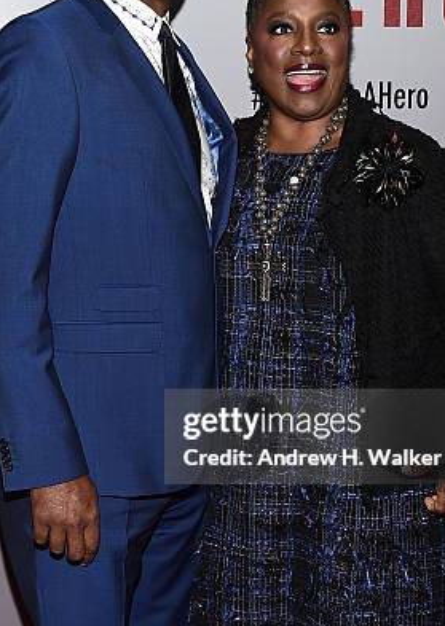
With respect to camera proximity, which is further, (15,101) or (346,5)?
(346,5)

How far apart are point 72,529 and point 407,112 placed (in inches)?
50.3

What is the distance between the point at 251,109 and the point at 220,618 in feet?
3.62

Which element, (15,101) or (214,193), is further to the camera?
(214,193)

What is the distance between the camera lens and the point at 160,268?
1601mm

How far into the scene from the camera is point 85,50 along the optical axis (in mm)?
1560

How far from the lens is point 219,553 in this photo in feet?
6.06

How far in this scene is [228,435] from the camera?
1.81m

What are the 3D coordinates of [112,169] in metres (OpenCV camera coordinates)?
(-0.17, -0.22, 1.56)

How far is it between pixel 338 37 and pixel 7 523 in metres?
1.04

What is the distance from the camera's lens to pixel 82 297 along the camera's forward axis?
156 cm

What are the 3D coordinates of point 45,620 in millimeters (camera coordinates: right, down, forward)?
(-291, 506, 1667)

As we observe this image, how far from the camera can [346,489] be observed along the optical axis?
5.70ft

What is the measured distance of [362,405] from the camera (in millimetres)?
1721

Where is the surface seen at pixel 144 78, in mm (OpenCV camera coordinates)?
(-127, -381, 1615)

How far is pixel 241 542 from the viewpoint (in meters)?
1.81

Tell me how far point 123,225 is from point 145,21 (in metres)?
0.37

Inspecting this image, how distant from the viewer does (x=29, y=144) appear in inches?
57.4

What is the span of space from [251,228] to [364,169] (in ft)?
0.74

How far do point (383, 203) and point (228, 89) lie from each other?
678 millimetres
